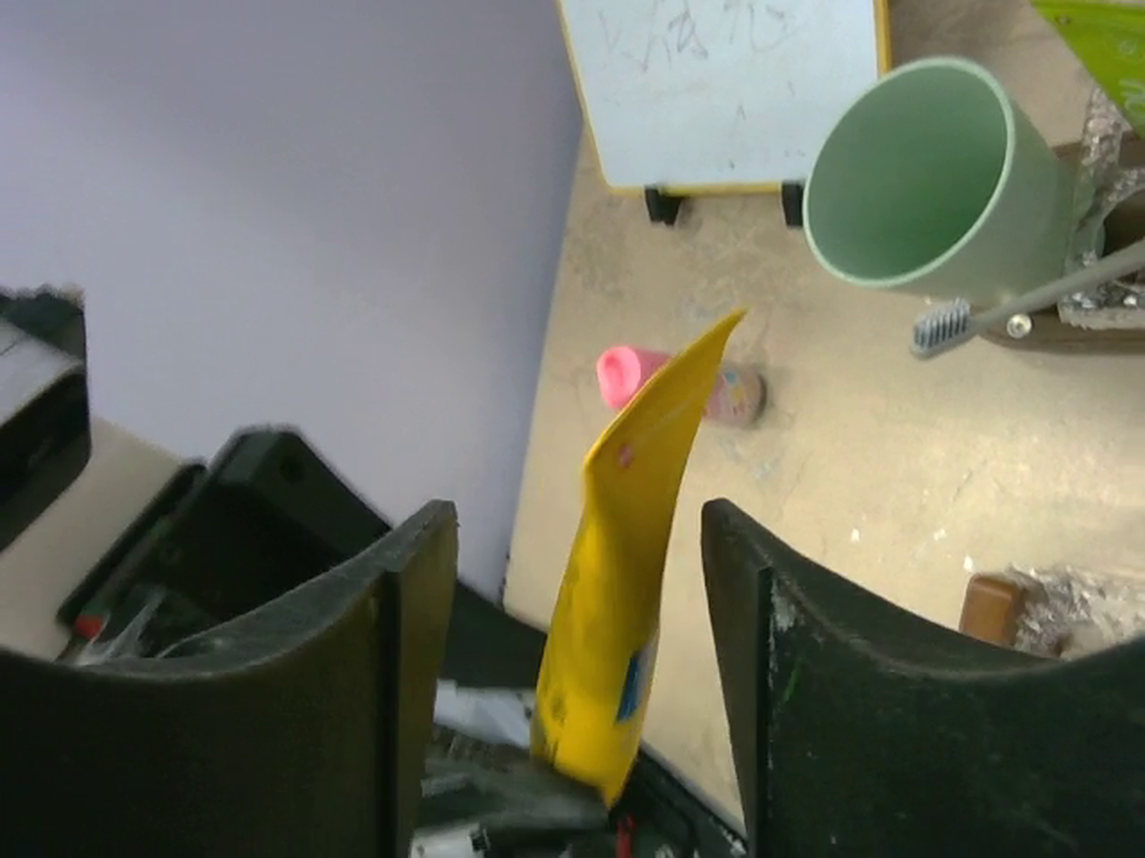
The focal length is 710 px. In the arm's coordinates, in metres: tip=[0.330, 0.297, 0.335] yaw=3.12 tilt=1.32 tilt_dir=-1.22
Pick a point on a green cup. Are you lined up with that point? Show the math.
Green cup: pixel (922, 170)
Going straight down, the gripper lands at: (1140, 558)
Error right in the picture ≈ -0.023 m
Error up in the picture ≈ 0.176 m
Picture right, in the arm's axes = (cos(yaw), sin(yaw)) = (cos(3.12), sin(3.12)) = (-1.000, 0.022)
Picture up, in the arm's axes = (-sin(yaw), cos(yaw)) = (-0.022, -1.000)
Move = error right · picture right + error up · picture up = -0.023 · (-1.000, 0.022) + 0.176 · (-0.022, -1.000) = (0.019, -0.177) m
New position = tip + move = (0.330, 0.297) + (0.019, -0.177) = (0.349, 0.120) m
Distance to move = √(0.019² + (-0.177)²) = 0.178 m
Lined up (within 0.02 m)? 0.178 ≥ 0.02, so no
